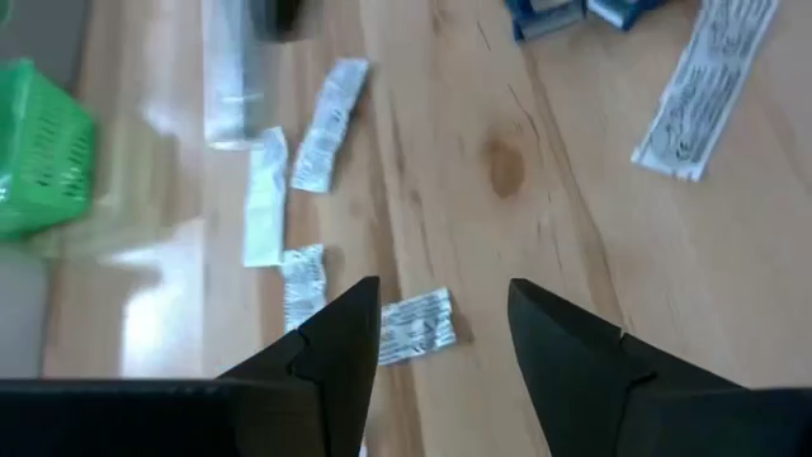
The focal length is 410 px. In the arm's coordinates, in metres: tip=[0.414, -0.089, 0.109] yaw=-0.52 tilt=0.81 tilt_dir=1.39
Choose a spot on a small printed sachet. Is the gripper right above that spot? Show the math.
Small printed sachet: at (418, 329)
Spot straight below the gripper: (497, 347)
Offset right in the image ≈ -0.037 m
Offset up in the image ≈ 0.011 m
Image right, in the arm's axes = (cos(yaw), sin(yaw)) = (cos(-0.52), sin(-0.52)) = (0.868, -0.497)
Image up, in the arm's axes = (-sin(yaw), cos(yaw)) = (0.497, 0.868)
Move = offset right × image right + offset up × image up = -0.037 × (0.868, -0.497) + 0.011 × (0.497, 0.868) = (-0.027, 0.028) m
Target = tip + move = (0.414, -0.089) + (-0.027, 0.028) = (0.387, -0.061) m
Length of the move = √((-0.027)² + 0.028²) = 0.039 m
Lined up (within 0.02 m)? 0.039 ≥ 0.02, so no
